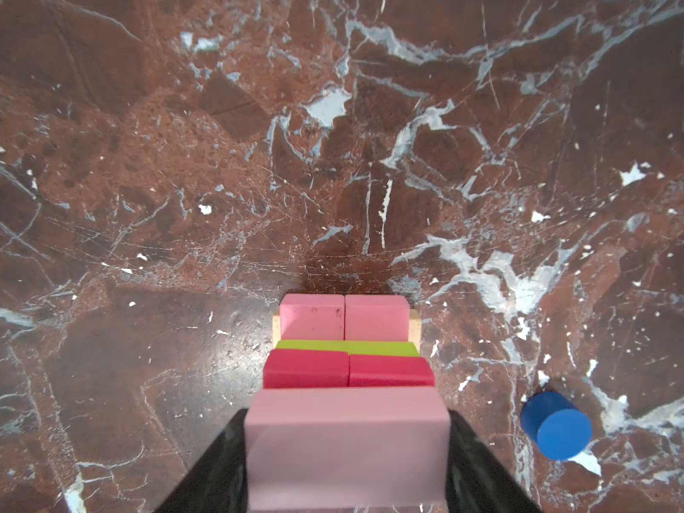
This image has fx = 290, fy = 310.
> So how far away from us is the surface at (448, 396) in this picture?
0.168 metres
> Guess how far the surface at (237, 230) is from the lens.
0.151 metres
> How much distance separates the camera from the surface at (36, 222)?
0.150 metres
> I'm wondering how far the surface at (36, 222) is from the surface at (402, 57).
0.200 metres
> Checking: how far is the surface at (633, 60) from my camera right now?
0.138 metres
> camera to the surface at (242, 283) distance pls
0.156 metres
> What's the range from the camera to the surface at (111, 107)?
0.141 metres
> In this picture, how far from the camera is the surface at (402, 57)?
0.138 metres
